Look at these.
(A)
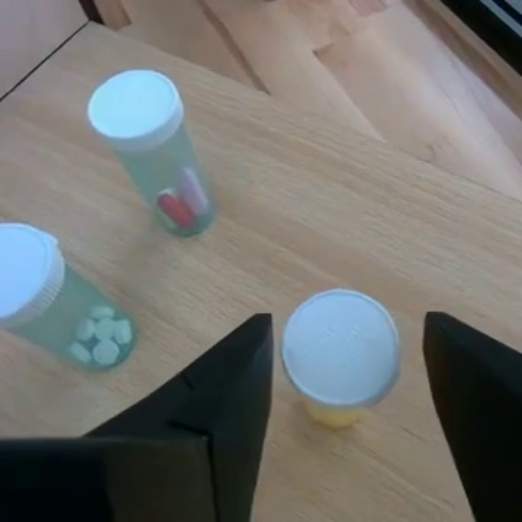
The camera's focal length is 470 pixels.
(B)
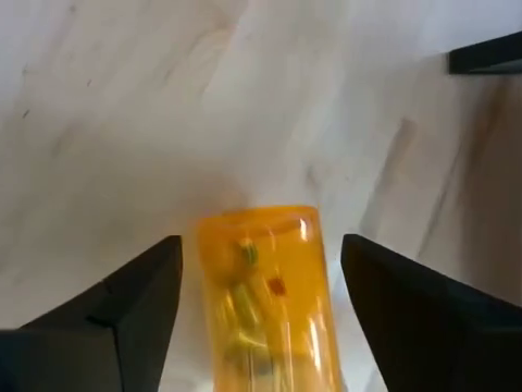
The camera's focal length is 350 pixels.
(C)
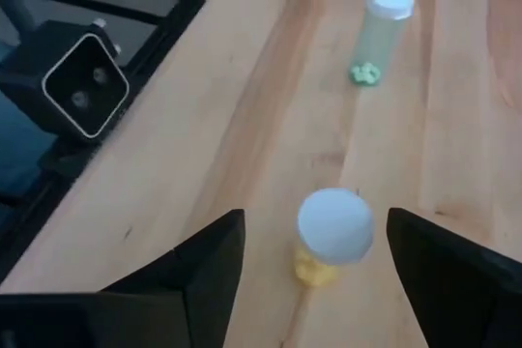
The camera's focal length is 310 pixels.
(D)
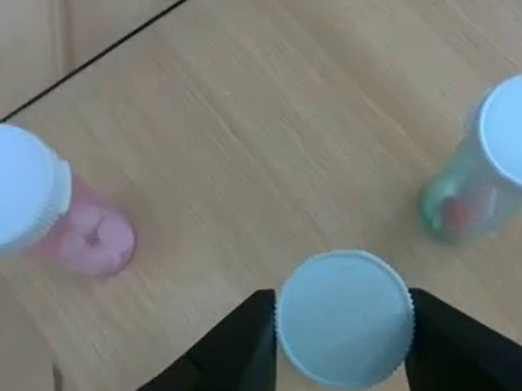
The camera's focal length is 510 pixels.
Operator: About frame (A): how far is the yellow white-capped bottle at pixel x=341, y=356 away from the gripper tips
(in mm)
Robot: 10 millimetres
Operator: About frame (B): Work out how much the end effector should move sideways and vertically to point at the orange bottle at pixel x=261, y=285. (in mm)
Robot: 3 millimetres left / 6 millimetres down
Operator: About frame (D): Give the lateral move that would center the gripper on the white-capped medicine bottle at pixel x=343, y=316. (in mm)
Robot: 3 millimetres left
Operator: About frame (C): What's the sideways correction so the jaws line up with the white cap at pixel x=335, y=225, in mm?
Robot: 3 millimetres right
